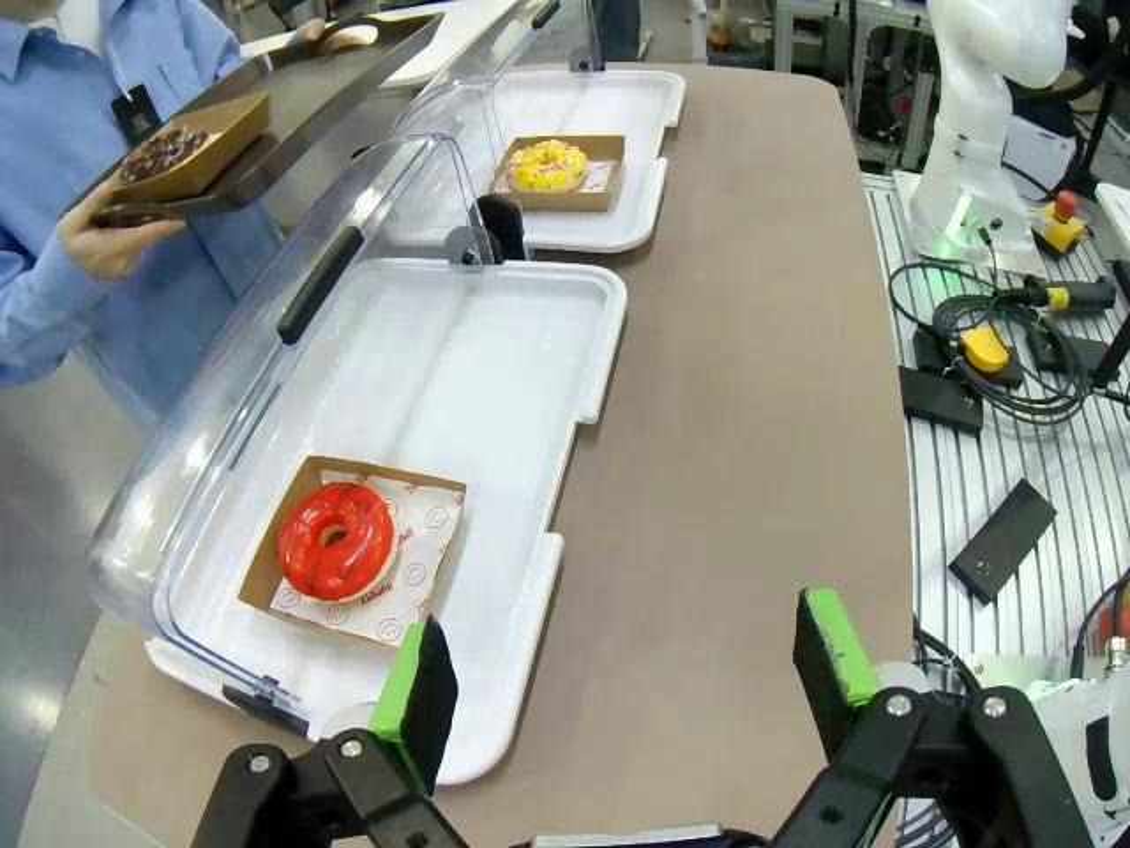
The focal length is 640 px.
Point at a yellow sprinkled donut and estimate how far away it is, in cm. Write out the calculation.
Position in the image: (551, 166)
Endpoints: (509, 166), (587, 166)
Span in the image = 587 - 509 = 78 px
Real span ~ 9.0 cm
Distance from the camera = focal length * real span / span in the image = 640 * 9.0 / 78 = 73.8 cm
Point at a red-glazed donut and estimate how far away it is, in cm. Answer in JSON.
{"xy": [339, 534], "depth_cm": 44.4}
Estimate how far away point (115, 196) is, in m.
0.382
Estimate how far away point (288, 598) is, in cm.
43.7
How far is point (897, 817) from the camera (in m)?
0.312
